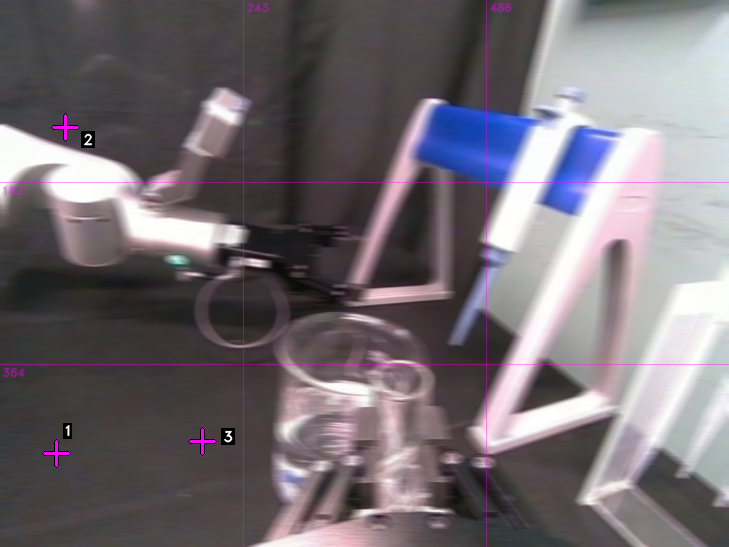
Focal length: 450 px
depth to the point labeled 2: 75.6 cm.
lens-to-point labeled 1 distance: 33.6 cm.
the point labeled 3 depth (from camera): 36.5 cm.
